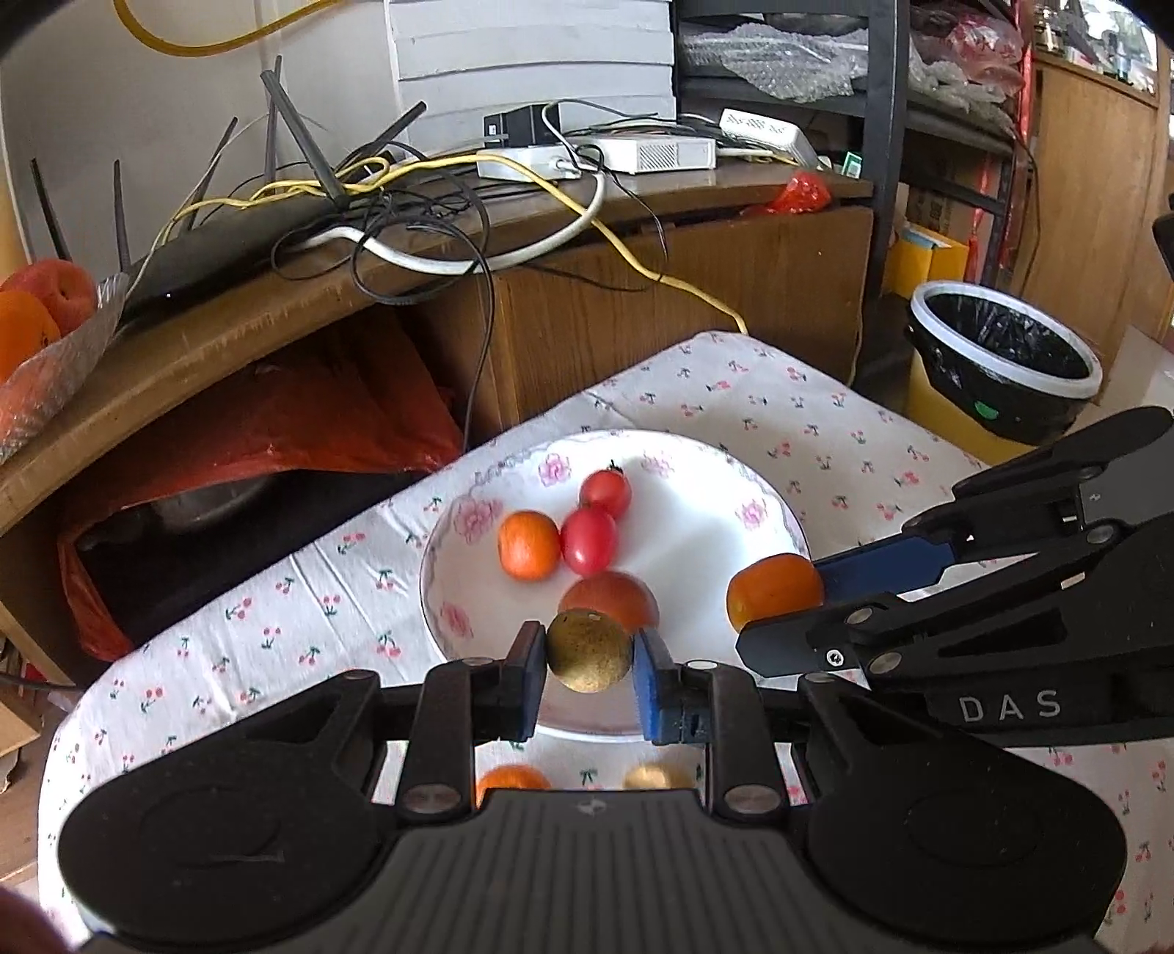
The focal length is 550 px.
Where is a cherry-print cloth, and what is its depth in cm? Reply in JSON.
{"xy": [850, 465], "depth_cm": 32.6}
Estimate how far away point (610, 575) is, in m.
0.228
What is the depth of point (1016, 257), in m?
0.766
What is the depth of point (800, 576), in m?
0.165
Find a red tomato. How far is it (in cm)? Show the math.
Location: (588, 534)
Endpoints: (561, 544), (618, 537)
Apparent size = sqrt((618 - 561)**2 + (544 - 537)**2) = 57 px
Actual size ~ 2.8 cm
Distance from the camera = focal length * actual size / apparent size = 550 * 2.8 / 57 = 27.0 cm
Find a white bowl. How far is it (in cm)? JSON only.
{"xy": [703, 514], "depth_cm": 29.4}
